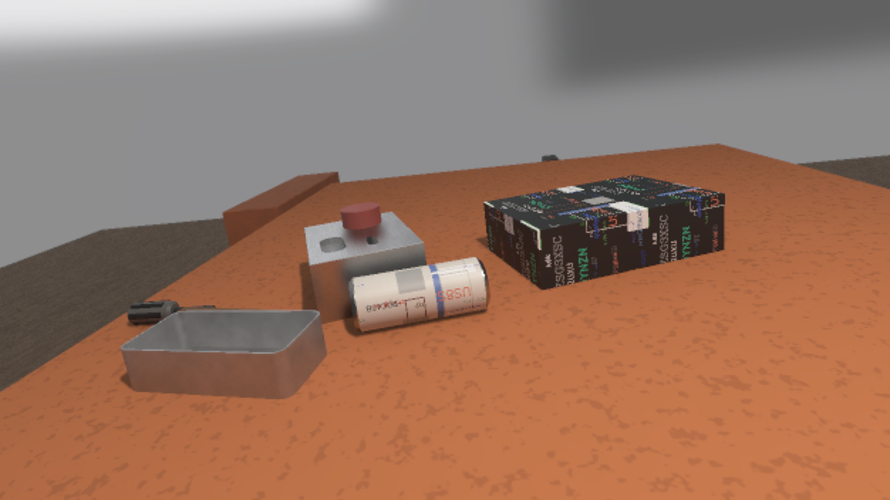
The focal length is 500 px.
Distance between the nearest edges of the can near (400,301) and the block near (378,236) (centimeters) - 0.6 centimetres
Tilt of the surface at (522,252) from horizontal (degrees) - 90°
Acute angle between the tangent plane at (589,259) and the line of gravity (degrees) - 0°
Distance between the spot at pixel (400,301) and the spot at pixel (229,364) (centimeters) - 15.6 centimetres
